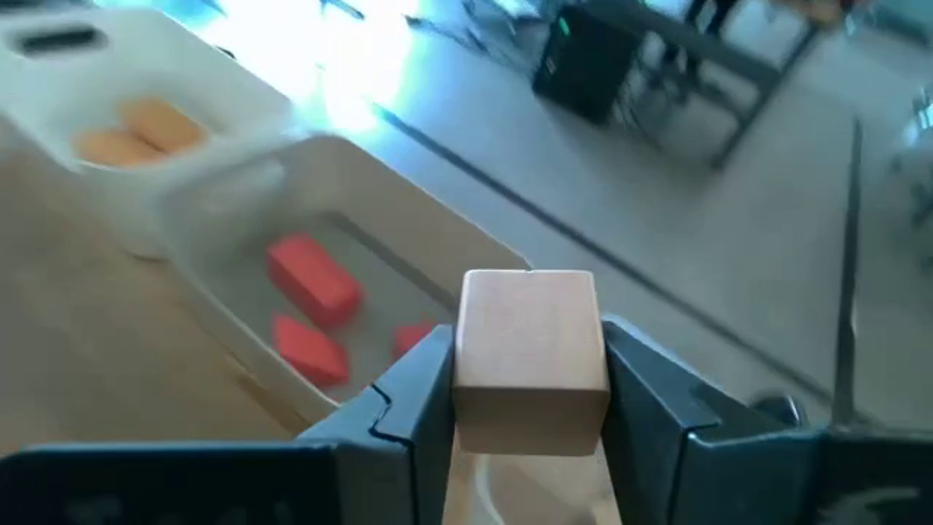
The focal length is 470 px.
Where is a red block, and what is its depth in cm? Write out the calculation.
Location: (315, 283)
Edges: (277, 244), (350, 317)
Size in pixels = sqrt((350 - 277)^2 + (317 - 244)^2) = 103 px
Physical size ≈ 6.9 cm
Distance from the camera = focal length * physical size / size in pixels = 470 * 6.9 / 103 = 31.5 cm
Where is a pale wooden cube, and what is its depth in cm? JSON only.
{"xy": [529, 363], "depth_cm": 9.1}
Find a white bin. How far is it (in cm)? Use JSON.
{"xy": [66, 85], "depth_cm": 37.3}
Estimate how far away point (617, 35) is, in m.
2.518
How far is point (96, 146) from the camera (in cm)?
35.0
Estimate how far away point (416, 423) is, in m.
0.065
